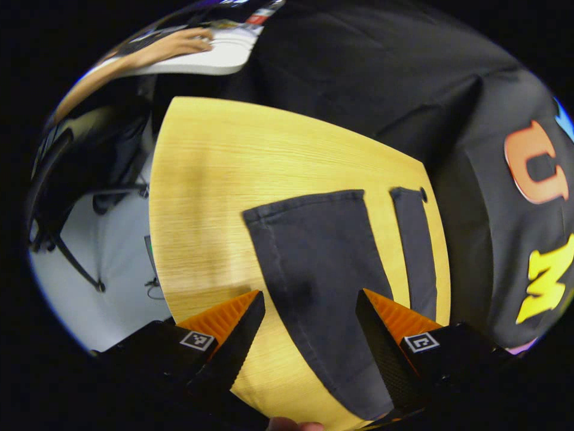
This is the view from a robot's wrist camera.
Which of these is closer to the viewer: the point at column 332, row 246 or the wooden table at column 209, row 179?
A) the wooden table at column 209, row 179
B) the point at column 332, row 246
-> A) the wooden table at column 209, row 179
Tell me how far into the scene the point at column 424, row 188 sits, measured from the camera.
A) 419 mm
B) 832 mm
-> A) 419 mm
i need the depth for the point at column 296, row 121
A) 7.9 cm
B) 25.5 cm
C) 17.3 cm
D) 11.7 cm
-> B) 25.5 cm
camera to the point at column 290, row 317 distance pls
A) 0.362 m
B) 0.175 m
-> B) 0.175 m
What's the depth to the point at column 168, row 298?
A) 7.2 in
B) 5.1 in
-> B) 5.1 in
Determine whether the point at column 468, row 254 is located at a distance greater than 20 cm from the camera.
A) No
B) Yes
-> B) Yes
